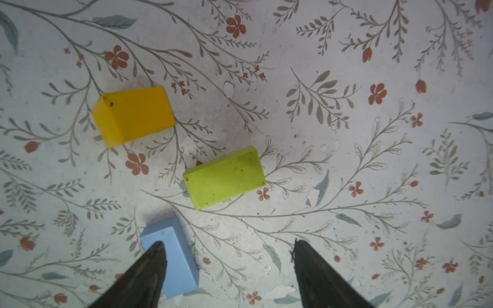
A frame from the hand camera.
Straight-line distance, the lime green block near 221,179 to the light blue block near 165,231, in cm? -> Around 6.1cm, point to point.
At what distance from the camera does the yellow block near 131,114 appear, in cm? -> 11.4cm, roughly.
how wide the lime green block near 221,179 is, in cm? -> Somewhere near 3.1cm.
